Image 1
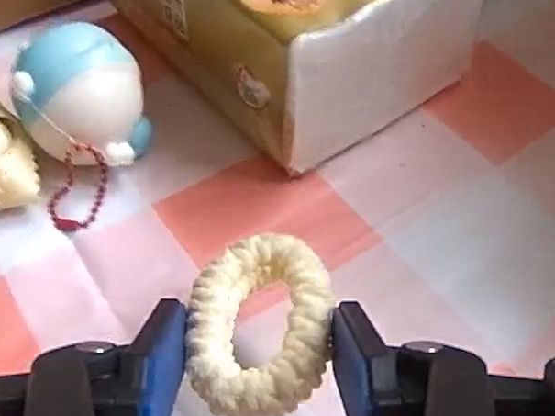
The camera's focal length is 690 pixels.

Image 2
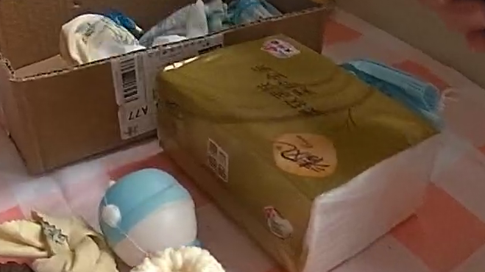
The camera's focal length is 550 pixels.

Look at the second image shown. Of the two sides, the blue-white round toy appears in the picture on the left.
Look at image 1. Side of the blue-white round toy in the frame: left.
